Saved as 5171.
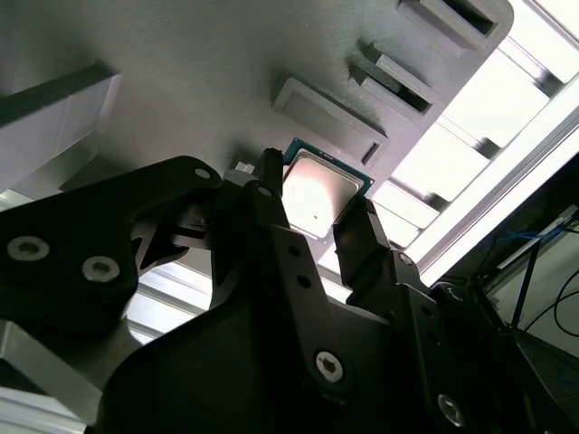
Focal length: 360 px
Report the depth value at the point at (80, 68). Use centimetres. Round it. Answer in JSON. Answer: {"estimate_cm": 17}
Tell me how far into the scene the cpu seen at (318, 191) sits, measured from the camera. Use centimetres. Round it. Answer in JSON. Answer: {"estimate_cm": 15}
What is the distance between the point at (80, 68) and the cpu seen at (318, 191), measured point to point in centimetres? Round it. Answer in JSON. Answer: {"estimate_cm": 13}
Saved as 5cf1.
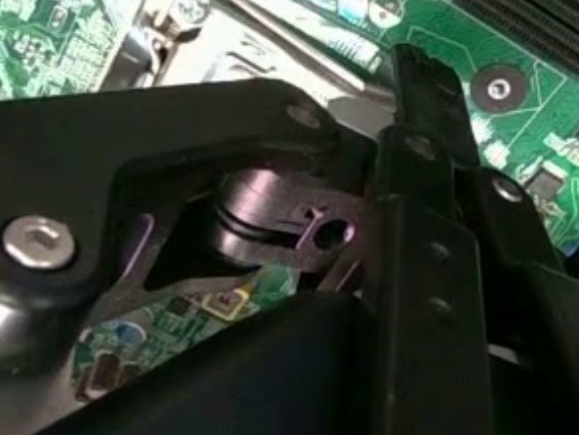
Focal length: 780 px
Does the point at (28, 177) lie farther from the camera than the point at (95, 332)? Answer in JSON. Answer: {"estimate": false}
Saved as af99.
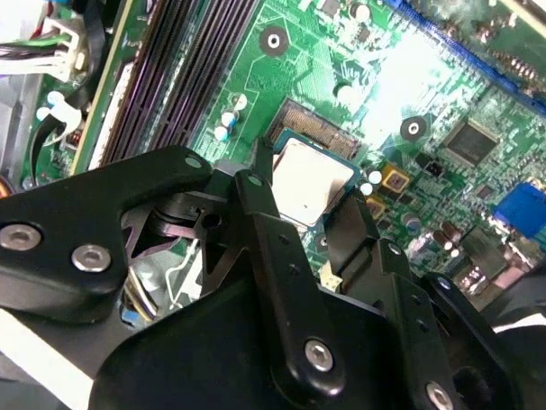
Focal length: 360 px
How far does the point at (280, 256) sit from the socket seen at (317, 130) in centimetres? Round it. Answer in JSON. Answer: {"estimate_cm": 9}
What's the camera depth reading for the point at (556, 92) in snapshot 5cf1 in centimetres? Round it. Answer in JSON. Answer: {"estimate_cm": 16}
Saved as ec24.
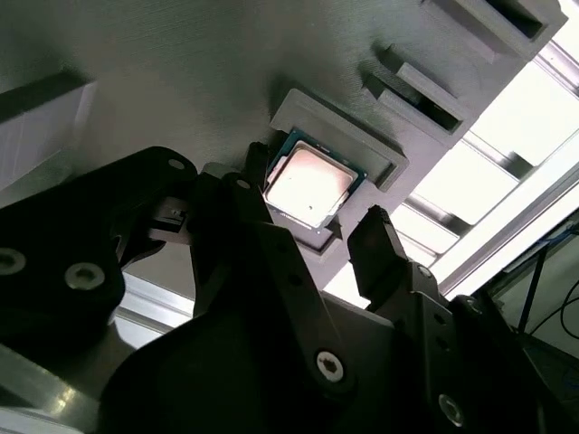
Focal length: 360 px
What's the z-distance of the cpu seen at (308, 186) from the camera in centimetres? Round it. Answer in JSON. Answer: {"estimate_cm": 15}
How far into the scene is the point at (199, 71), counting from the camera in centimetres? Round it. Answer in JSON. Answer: {"estimate_cm": 14}
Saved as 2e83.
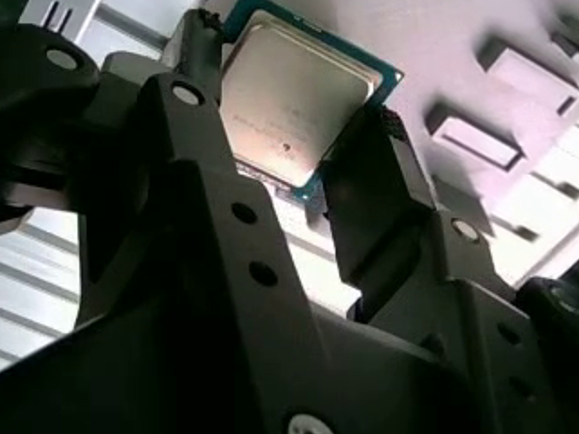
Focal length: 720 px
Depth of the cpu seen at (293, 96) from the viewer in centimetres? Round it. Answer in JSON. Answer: {"estimate_cm": 15}
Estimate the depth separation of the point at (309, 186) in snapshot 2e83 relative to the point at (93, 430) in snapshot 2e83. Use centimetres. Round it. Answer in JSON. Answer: {"estimate_cm": 9}
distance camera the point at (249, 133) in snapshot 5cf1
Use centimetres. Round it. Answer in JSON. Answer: {"estimate_cm": 10}
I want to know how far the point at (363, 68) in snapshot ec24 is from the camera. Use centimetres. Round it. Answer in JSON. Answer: {"estimate_cm": 14}
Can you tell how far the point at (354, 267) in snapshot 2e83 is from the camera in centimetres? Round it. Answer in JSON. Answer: {"estimate_cm": 14}
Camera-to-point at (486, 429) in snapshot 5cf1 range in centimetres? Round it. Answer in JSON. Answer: {"estimate_cm": 7}
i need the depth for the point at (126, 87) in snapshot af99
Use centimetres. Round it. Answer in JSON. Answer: {"estimate_cm": 14}
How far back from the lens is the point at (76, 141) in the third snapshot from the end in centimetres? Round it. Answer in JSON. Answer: {"estimate_cm": 16}
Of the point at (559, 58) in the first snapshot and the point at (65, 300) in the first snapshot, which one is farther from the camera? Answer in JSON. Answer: {"estimate": "point at (559, 58) in the first snapshot"}
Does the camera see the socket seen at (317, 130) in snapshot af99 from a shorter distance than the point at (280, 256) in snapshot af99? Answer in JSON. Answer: {"estimate": false}
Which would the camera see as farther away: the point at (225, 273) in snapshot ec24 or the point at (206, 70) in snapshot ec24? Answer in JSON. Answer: {"estimate": "point at (206, 70) in snapshot ec24"}
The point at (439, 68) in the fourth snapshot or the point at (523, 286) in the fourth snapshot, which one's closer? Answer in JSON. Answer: {"estimate": "point at (439, 68) in the fourth snapshot"}
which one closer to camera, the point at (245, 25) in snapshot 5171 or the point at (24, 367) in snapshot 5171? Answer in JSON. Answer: {"estimate": "point at (24, 367) in snapshot 5171"}
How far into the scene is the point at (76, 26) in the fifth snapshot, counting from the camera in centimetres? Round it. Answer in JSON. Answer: {"estimate_cm": 19}
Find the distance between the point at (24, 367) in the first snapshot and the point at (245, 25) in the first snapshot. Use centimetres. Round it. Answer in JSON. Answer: {"estimate_cm": 15}
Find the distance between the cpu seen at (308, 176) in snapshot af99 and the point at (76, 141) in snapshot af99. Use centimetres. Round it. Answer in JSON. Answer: {"estimate_cm": 11}
